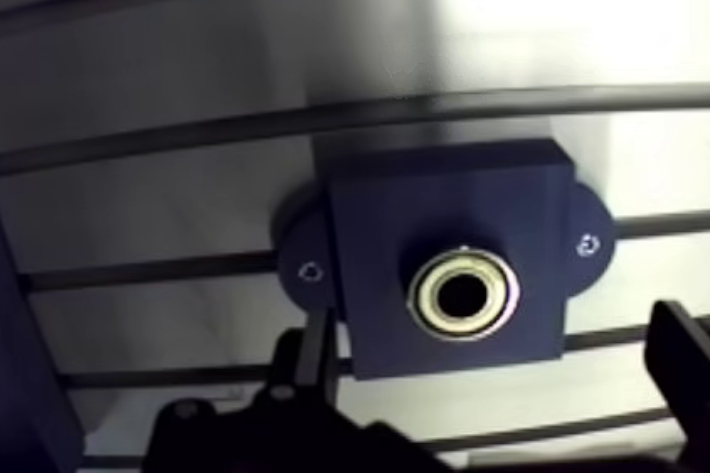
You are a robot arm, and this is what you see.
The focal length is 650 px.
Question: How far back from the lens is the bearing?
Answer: Around 19.5 centimetres.

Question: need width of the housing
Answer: Around 7.7 centimetres.

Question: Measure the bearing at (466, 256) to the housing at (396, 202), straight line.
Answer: Around 2.7 centimetres.

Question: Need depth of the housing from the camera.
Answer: Around 19.3 centimetres.

